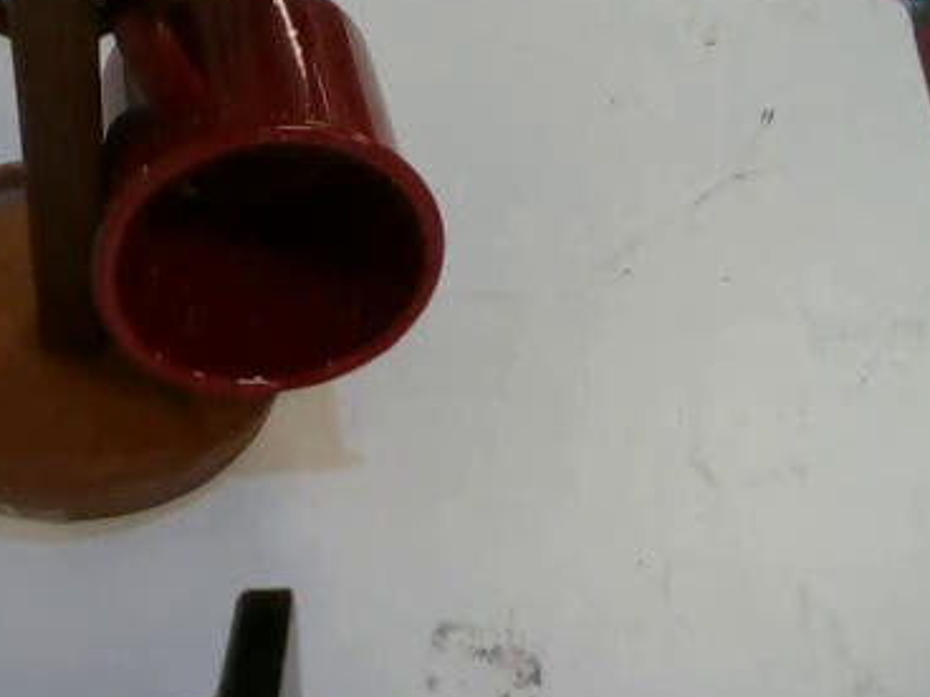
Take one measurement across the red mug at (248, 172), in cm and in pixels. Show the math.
Actual size ≈ 8.8 cm
Edges: (108, 168), (421, 179)
Size in the image = √((421 - 108)² + (179 - 168)²) = 313 px
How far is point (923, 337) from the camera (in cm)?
54.9
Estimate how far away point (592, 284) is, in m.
0.555
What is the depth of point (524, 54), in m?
0.640
